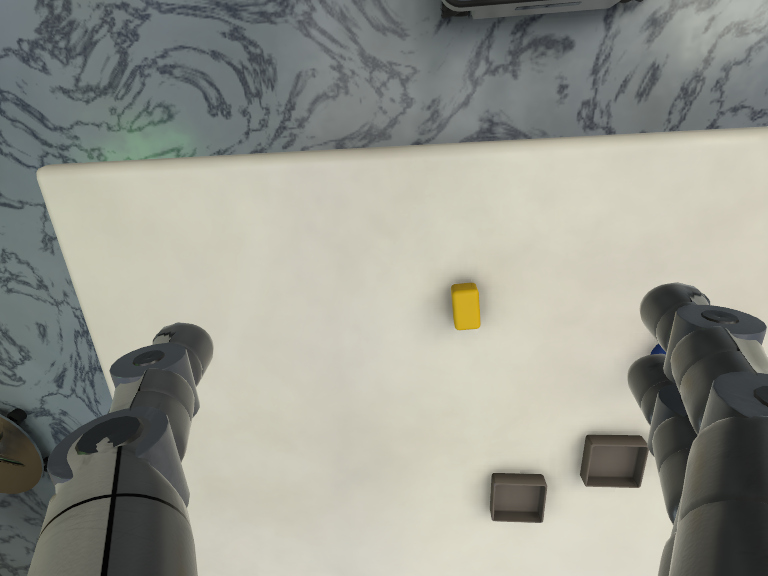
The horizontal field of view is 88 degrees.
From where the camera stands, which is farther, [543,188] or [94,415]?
[94,415]

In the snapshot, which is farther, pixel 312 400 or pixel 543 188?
pixel 312 400

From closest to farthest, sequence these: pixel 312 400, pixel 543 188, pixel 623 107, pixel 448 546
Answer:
1. pixel 543 188
2. pixel 312 400
3. pixel 448 546
4. pixel 623 107

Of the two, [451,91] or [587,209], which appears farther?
[451,91]

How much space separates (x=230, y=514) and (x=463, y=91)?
1.090 m

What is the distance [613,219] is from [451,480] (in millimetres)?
412

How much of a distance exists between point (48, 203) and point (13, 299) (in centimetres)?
131.7

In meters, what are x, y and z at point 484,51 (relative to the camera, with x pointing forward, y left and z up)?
(1.036, -0.260, 0.612)

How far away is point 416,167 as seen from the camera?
433 mm

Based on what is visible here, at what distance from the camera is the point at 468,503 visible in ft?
1.952

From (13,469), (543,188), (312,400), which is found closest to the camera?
(543,188)

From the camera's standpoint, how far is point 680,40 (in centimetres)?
99.3

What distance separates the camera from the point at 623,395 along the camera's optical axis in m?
0.510

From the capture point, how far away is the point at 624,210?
431 mm

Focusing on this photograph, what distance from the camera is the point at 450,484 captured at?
58.5 centimetres

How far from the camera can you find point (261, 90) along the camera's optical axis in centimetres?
111.4

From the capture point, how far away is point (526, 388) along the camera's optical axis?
0.518 m

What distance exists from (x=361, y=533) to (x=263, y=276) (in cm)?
44.3

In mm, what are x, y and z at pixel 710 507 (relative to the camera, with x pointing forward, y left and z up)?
(48, -39, -26)

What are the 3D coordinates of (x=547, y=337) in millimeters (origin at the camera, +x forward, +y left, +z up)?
(491, -200, -61)

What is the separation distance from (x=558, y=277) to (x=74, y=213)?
1.911 ft

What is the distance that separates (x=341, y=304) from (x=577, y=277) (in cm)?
28.0

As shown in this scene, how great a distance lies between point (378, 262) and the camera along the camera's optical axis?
1.558ft
